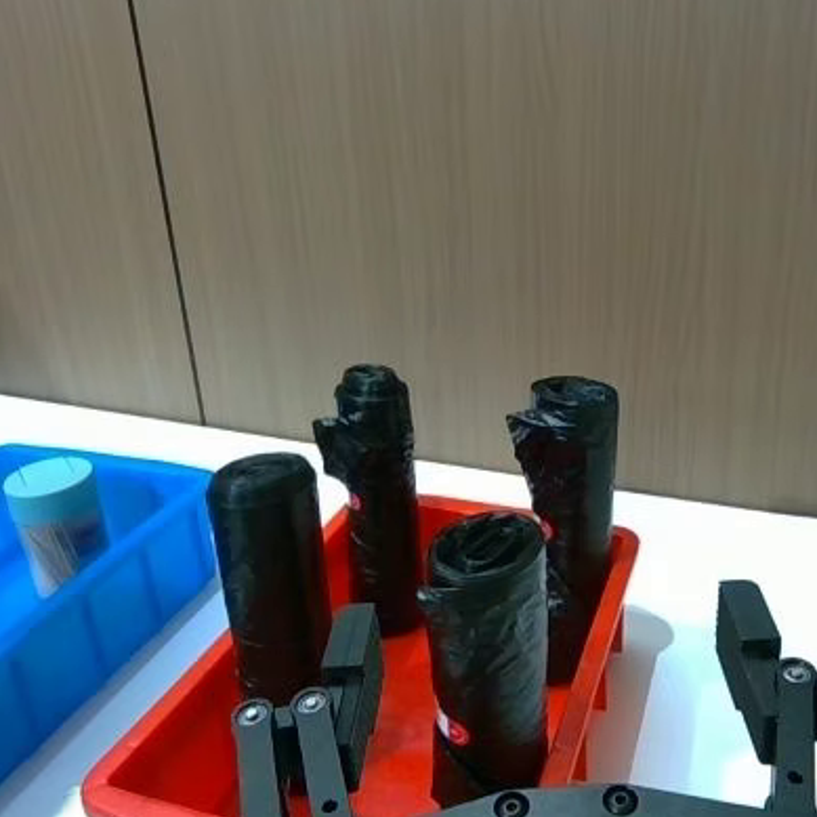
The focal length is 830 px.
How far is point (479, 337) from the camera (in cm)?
64.8
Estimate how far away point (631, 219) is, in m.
0.577
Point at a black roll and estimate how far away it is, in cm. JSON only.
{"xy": [484, 601], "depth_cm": 28.0}
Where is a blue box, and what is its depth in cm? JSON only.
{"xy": [51, 652], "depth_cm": 41.5}
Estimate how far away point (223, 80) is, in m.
0.637
